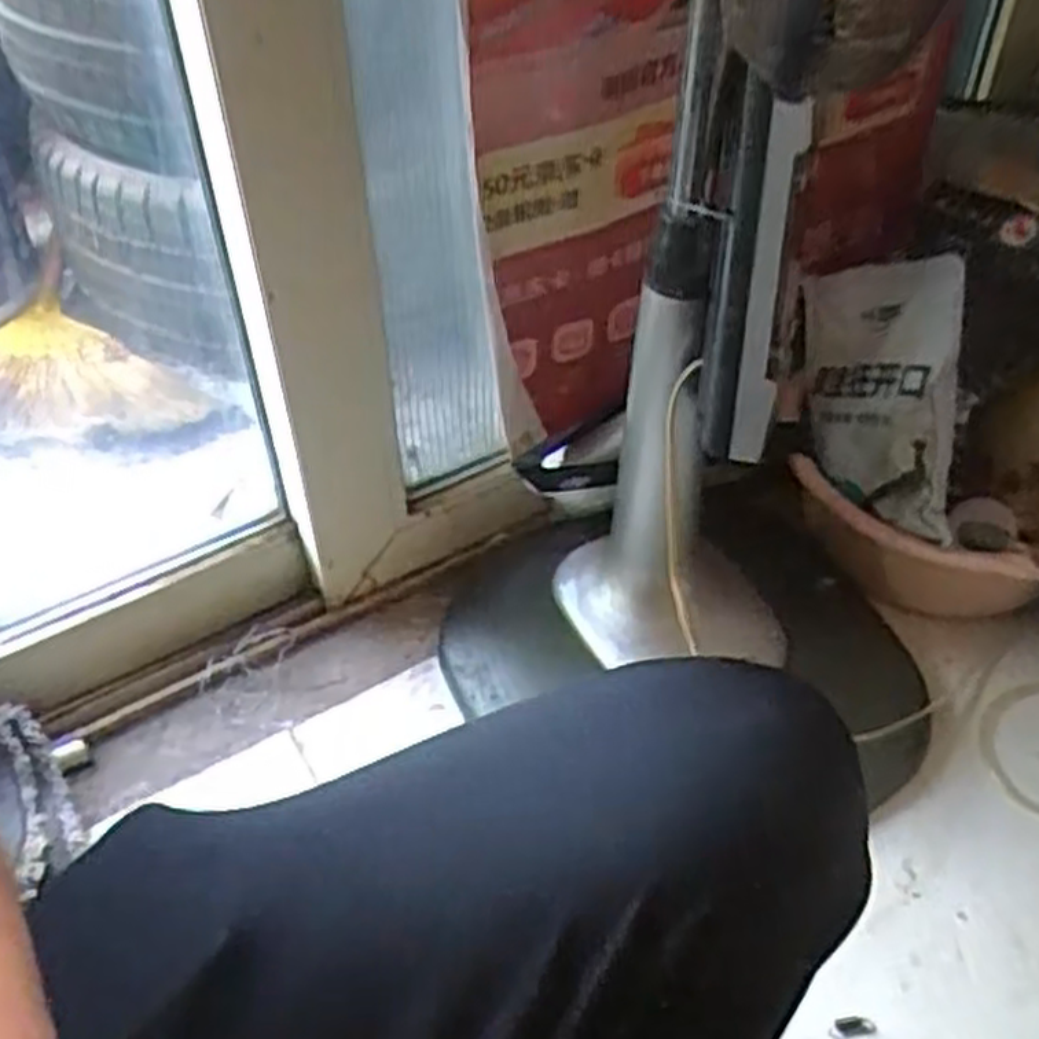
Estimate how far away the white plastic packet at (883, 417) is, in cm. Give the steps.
Edge pixels: (955, 251), (942, 546)
Actual span ~ 26.2 cm
Span in the image = sqrt((955 - 942)**2 + (546 - 251)**2) = 295 px
Focal length ~ 1070 px
Depth = focal length * actual span / span in the image = 1070 * 26.2 / 295 = 95.0 cm
